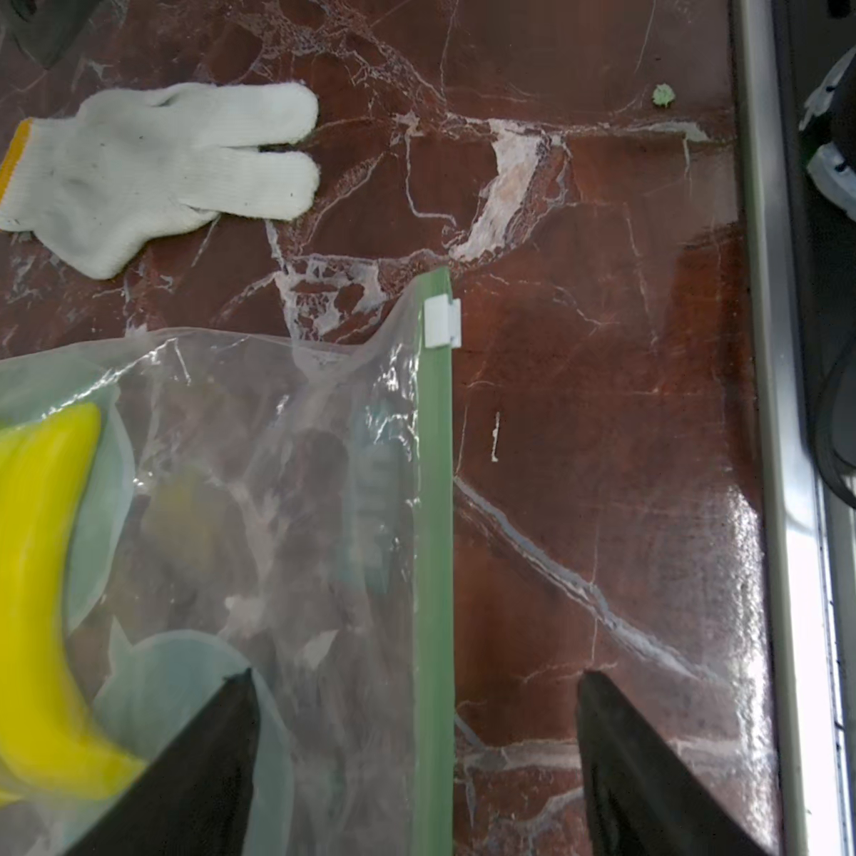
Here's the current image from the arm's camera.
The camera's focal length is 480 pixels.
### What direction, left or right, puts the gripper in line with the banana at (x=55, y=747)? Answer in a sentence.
To line up with the banana at (x=55, y=747), the gripper must shift left.

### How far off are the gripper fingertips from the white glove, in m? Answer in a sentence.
From the fingertips, the distance to the white glove comes to 0.276 m.

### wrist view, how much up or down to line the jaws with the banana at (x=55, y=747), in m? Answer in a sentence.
Measured in the wrist cam image, the banana at (x=55, y=747)'s vertical distance from the end effector's aim line is 0.098 m down.

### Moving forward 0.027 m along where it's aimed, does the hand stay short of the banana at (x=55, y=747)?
Yes.

